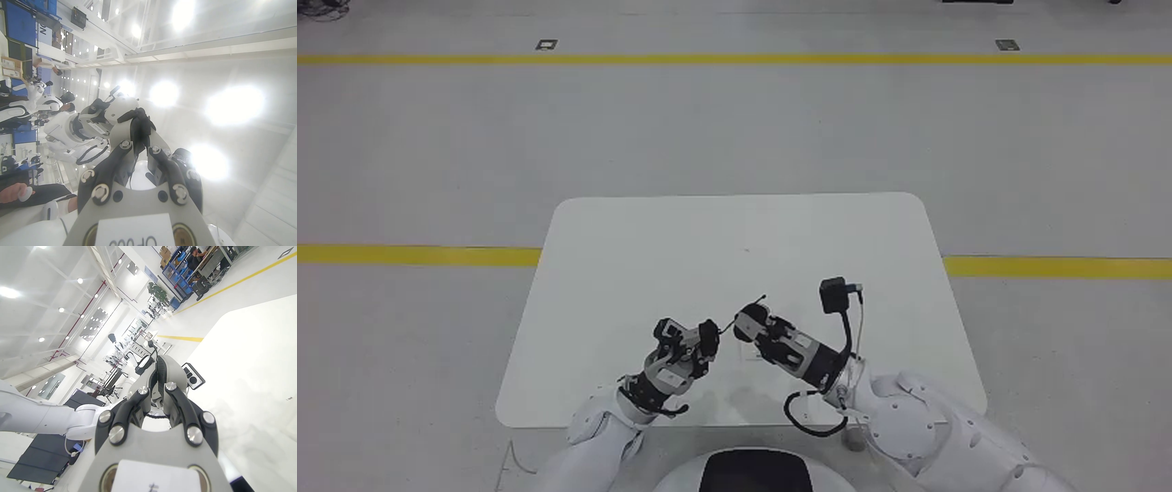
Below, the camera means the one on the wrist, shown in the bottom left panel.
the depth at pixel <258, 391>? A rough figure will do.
Roughly 30 centimeters from the viewpoint.
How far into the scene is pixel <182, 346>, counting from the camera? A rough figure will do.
243 centimeters from the camera.
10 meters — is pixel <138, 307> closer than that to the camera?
yep
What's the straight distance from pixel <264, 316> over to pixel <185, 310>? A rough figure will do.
~384 centimeters
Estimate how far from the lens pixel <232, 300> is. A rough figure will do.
It's roughly 195 centimeters from the lens.
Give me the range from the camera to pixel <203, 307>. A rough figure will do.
Roughly 277 centimeters.
